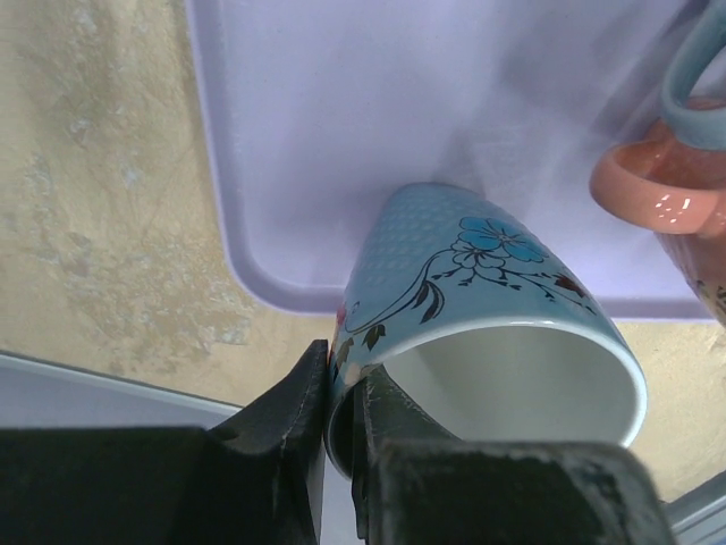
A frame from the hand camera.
The estimated depth of point [621, 35] from the camera is 15.4 centimetres.
The z-distance from the camera to point [244, 421] is 8.0 centimetres.
From the camera's viewpoint, the closer of point [550, 127] and point [665, 158] is point [665, 158].
Point [133, 26] lies at roughly 15.0 centimetres from the camera.
The distance between the lens and point [388, 47] is 15.5 centimetres.
In the real scene, point [244, 421] and point [101, 377] are separated by 23.3 centimetres, point to point.
